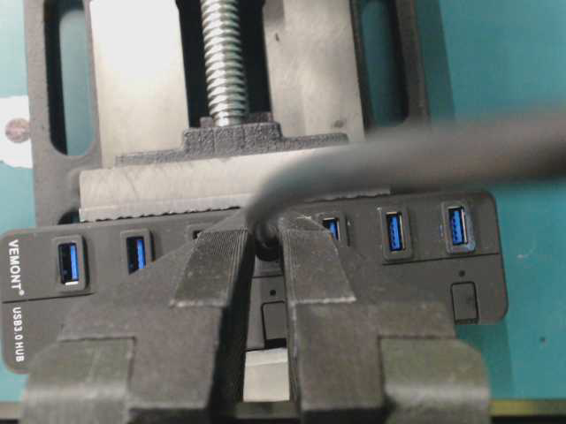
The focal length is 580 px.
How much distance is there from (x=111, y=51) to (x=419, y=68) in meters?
0.123

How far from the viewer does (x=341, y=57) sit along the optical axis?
0.216m

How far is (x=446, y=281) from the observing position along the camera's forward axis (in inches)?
7.36

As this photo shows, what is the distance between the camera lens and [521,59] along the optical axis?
251 mm

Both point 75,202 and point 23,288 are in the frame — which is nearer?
point 23,288

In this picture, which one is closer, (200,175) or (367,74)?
(200,175)

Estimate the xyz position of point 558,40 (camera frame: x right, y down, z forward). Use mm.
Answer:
(123, -79, 252)

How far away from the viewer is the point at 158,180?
185 mm

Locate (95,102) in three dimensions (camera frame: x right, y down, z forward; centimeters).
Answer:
(-7.0, -4.4, 21.7)

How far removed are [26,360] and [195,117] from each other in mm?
103

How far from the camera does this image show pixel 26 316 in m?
0.178

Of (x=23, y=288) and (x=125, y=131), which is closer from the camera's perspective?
(x=23, y=288)

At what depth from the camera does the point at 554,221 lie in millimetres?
247

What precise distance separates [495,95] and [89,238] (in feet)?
0.586

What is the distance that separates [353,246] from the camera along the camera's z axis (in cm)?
18.6

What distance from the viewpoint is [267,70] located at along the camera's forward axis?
8.65 inches

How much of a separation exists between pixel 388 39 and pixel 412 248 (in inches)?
4.26

